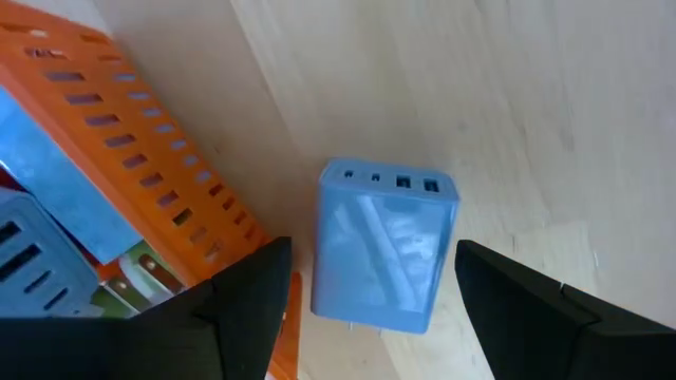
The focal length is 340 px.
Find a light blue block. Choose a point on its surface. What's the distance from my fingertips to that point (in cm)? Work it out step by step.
Where the fingertips would meet: at (372, 253), depth ~ 11.0 cm
Light blue block: at (386, 248), depth ~ 11.4 cm
Forward = object depth - fingertip depth = 11.4 - 11.0 = 0.4 cm
Right of the fingertips ~ 0.5 cm
Down from the fingertips ~ -0.1 cm
Distance = sqrt(forward**2 + right**2 + down**2) = sqrt(0.4**2 + 0.5**2 + (-0.1)**2) = 0.6 cm
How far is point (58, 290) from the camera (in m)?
0.111
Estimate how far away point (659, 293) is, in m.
0.133
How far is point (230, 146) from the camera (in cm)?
13.8
